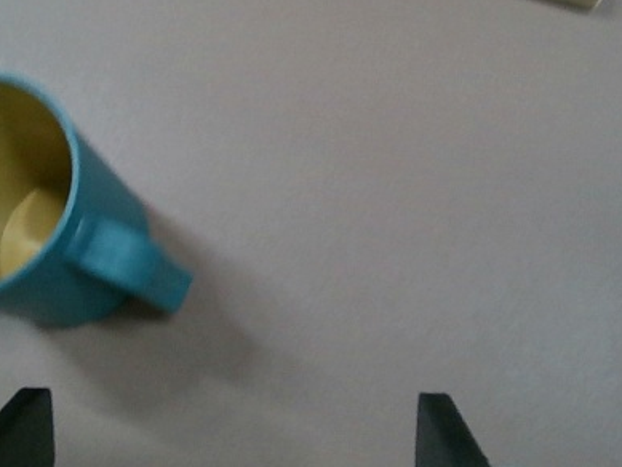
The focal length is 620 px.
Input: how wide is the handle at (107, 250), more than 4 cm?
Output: No.
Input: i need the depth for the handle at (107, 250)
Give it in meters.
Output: About 0.208 m.
